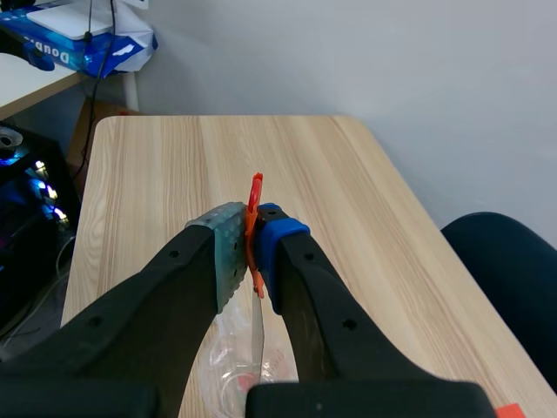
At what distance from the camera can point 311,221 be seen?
57.8 centimetres

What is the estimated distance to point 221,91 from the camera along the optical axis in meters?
0.91

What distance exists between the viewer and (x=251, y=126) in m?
0.74

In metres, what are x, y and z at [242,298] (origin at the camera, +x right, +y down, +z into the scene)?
(-0.056, 0.122, 0.460)

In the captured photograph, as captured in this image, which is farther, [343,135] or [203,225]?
[343,135]

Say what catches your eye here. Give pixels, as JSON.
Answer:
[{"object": "orange clip", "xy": [255, 196]}]

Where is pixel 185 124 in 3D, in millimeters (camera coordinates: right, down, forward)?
(-204, -172, 709)

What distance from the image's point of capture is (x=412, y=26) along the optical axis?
67.3 cm

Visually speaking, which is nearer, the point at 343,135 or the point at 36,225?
the point at 343,135

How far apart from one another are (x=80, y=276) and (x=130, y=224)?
0.10 metres

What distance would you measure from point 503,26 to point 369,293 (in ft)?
1.84

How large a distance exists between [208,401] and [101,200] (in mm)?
348

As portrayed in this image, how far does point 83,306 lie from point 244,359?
21.1cm

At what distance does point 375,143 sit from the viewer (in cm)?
77.3

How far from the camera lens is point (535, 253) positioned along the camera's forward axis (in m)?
0.52

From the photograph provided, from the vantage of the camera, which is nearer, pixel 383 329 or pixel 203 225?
pixel 203 225

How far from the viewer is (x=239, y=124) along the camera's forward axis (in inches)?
29.24

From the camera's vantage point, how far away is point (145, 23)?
85.2cm
